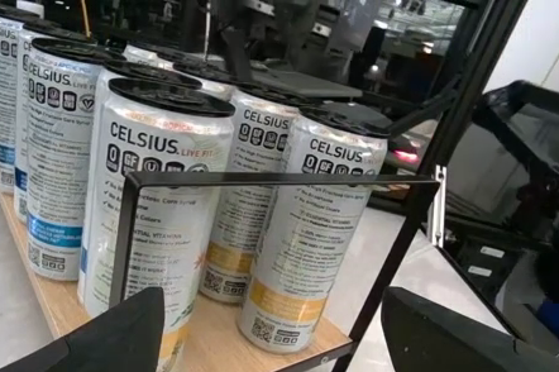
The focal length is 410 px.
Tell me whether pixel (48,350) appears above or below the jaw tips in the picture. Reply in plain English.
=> In the picture, pixel (48,350) is below the jaw tips.
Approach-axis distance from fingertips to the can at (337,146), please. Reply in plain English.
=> The forward offset of the can at (337,146) from the gripper's fingertips along the gripper's axis is 12 cm.
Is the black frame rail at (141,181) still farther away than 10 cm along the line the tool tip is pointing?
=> No.
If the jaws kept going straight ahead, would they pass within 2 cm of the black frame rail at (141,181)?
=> No.
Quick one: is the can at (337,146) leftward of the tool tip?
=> No.
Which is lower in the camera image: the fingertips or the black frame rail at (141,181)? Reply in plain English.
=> In the camera image, the fingertips appear lower than the black frame rail at (141,181).
